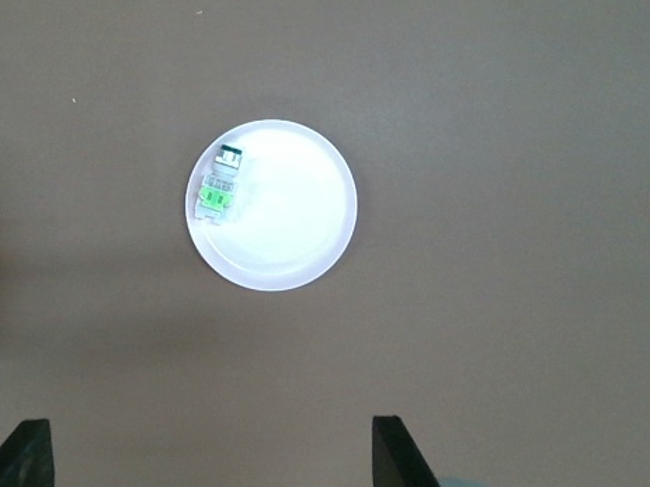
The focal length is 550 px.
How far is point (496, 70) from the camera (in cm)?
58.1
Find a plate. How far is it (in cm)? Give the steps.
Position in the image: (288, 226)
Opposite edges: (270, 119), (270, 289)
Span in pixels = 289 - 119 = 170 px
Physical span ≈ 18.4 cm
Distance from the camera = focal length · physical span / span in pixels = 550 · 18.4 / 170 = 59.5 cm
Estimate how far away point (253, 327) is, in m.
0.615
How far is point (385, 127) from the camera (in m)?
0.590
